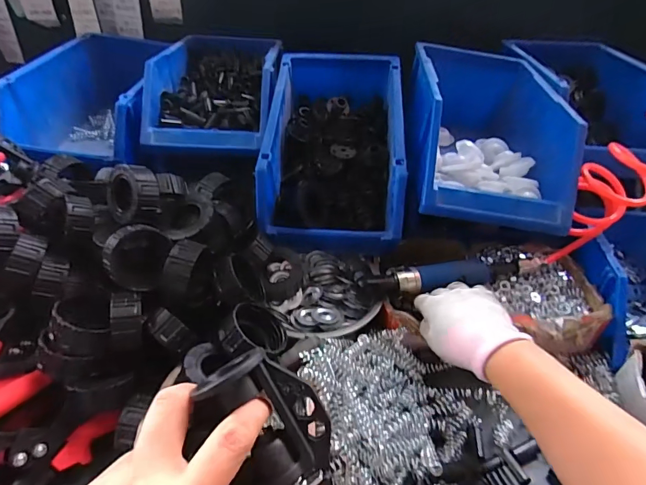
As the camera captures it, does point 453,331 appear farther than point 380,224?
No

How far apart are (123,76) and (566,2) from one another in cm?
100.5

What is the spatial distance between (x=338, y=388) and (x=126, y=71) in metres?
0.816

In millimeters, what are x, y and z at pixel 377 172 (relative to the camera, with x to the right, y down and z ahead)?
(88, -112, 645)

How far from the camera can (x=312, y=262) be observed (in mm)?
576

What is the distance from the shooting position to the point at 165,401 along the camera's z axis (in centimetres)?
22.0

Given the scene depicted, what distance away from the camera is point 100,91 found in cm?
84.3

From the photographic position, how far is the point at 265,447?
8.97 inches

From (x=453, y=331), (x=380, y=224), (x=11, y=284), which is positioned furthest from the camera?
(x=380, y=224)

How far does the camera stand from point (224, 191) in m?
0.552

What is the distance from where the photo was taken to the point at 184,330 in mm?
411

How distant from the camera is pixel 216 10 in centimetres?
89.0

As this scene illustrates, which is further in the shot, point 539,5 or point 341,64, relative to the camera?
point 539,5

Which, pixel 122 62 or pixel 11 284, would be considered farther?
pixel 122 62

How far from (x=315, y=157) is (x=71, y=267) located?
36.7cm

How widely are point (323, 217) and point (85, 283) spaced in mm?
312

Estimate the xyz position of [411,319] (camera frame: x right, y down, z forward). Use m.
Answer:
(0.105, 0.091, 0.475)

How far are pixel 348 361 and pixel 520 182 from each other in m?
0.358

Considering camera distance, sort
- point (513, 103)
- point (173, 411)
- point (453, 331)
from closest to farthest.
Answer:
point (173, 411) < point (453, 331) < point (513, 103)

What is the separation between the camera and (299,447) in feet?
0.746

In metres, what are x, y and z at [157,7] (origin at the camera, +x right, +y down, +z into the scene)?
(-0.346, -0.494, 0.840)

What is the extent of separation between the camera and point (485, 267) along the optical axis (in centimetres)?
51.7

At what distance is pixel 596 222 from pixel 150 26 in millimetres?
917
